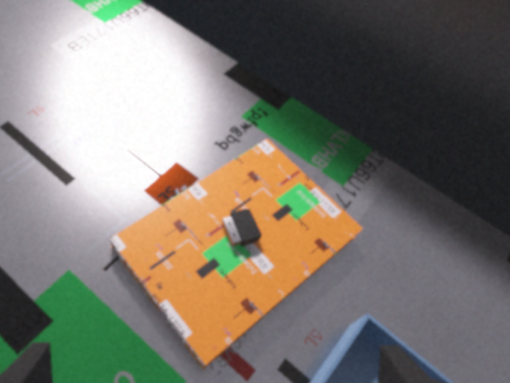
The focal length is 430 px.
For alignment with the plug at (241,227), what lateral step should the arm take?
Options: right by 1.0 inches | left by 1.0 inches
right by 1.0 inches

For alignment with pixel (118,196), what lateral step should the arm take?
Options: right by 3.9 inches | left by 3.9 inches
left by 3.9 inches

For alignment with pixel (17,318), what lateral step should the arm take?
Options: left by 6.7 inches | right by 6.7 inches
left by 6.7 inches

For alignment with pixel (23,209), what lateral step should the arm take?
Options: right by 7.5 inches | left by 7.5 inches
left by 7.5 inches

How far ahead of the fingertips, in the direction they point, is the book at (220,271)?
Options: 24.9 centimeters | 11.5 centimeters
24.9 centimeters

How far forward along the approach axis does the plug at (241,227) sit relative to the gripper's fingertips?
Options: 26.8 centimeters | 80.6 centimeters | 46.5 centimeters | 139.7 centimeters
26.8 centimeters

